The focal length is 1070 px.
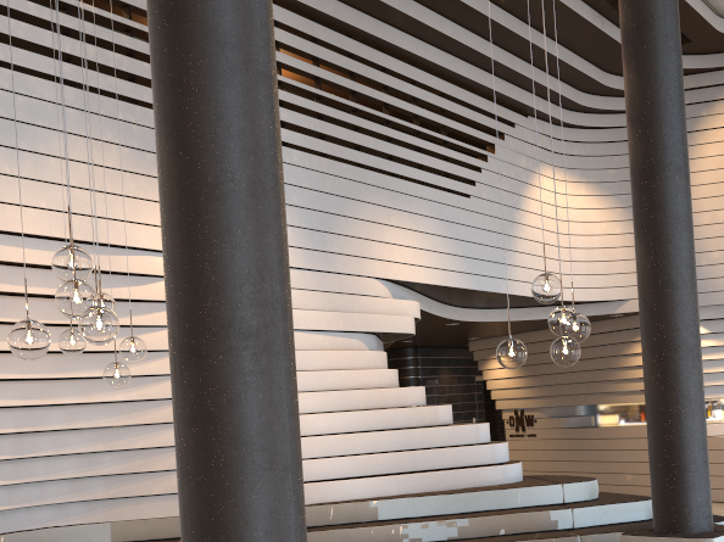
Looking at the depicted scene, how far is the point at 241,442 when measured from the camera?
9.94 ft

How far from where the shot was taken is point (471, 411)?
19.4 metres

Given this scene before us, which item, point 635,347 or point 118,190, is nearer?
point 118,190

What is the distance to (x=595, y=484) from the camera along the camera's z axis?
886 cm

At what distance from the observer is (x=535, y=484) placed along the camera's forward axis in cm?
876

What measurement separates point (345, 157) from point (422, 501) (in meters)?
3.47

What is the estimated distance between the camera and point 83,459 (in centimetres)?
785

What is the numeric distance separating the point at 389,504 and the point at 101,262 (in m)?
2.87

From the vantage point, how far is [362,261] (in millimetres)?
10242

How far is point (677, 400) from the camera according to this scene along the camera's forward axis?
22.0ft

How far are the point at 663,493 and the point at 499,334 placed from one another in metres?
11.1

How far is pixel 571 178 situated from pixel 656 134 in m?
7.83

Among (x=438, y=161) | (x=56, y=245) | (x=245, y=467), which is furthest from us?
(x=438, y=161)

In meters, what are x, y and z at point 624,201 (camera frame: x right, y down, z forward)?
(3.59, -0.93, 14.83)

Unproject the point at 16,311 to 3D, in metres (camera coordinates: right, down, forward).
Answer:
(-2.26, 0.27, 7.08)

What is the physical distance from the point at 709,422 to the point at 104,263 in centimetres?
1054

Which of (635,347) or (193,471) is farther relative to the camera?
(635,347)

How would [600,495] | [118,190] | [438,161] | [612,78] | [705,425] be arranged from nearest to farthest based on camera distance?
[705,425] → [118,190] → [600,495] → [438,161] → [612,78]

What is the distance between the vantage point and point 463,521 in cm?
822

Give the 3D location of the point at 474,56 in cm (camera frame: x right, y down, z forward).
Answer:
(124, -233, 1215)

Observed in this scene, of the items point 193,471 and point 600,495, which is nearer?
point 193,471

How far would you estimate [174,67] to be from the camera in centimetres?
319

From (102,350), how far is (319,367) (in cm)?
214
